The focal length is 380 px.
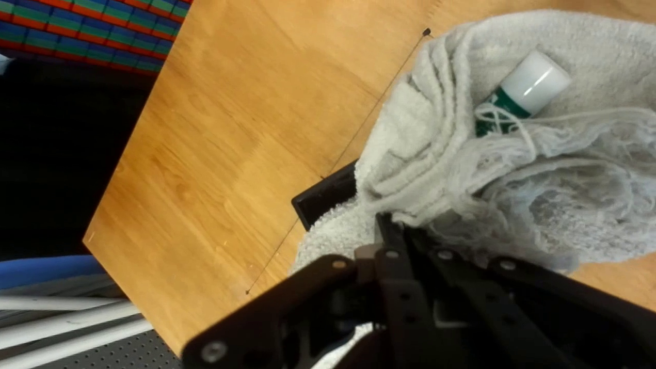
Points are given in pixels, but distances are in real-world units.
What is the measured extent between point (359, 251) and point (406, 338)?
5.7 centimetres

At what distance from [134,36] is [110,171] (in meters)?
0.274

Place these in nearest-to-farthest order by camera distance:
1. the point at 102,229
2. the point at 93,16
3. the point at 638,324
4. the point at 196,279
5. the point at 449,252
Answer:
the point at 638,324 → the point at 449,252 → the point at 196,279 → the point at 102,229 → the point at 93,16

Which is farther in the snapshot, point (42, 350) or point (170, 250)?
point (42, 350)

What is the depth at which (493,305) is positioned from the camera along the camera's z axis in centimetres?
9.3

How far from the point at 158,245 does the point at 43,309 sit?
0.809m

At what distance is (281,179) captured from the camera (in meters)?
0.375

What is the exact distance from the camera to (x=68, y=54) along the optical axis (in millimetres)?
625

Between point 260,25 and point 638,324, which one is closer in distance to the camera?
point 638,324

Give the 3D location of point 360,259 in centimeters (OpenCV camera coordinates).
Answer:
(1.1, 2.7, 13.5)

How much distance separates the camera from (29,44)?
57.5 cm

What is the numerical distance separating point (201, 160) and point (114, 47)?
0.418 m

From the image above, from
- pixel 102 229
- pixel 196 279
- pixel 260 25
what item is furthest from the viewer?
pixel 102 229

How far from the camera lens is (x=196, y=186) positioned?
1.392 ft

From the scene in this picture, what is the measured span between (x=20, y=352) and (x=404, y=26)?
1.021 metres

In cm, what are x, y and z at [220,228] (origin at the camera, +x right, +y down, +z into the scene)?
(-11.8, 4.9, 41.7)

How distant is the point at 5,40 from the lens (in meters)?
0.550

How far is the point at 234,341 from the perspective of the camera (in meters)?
0.087

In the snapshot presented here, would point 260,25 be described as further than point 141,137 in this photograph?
No

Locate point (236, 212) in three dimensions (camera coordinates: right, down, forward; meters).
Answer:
(-0.098, 0.030, 0.405)

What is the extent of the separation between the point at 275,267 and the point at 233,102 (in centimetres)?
17.5

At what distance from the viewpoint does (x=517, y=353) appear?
75mm

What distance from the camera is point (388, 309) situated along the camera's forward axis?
92 millimetres
